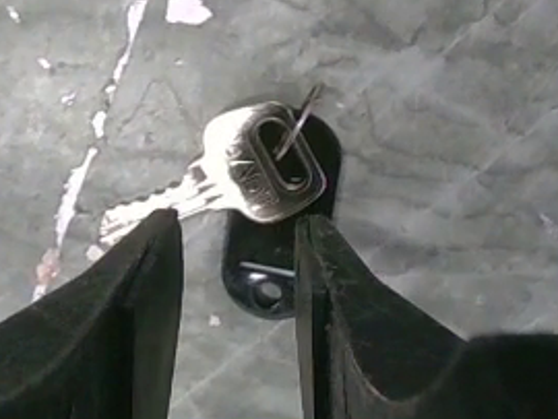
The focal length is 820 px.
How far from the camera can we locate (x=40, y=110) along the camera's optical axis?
0.563 ft

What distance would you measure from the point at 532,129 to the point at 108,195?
90mm

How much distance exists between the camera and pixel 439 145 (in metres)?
0.165

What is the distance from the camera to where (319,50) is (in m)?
0.160

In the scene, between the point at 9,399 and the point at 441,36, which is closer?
the point at 9,399

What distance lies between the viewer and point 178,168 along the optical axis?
0.570 ft

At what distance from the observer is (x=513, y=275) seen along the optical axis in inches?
6.90

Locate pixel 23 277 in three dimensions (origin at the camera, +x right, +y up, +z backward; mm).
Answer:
(-59, -16, -190)

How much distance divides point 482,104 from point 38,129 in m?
0.093

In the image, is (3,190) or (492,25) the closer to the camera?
(492,25)

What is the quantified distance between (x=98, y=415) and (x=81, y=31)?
105mm

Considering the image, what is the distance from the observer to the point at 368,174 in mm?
169

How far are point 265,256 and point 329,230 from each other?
44 millimetres

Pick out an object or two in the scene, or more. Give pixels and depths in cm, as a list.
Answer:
- black-tagged key (265, 164): 16.7 cm

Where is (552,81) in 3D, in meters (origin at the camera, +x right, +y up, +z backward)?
(0.053, 0.025, -0.157)

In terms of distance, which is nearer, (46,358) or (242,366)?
(46,358)

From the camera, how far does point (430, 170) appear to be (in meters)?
0.167

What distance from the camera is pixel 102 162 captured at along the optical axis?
0.574 feet
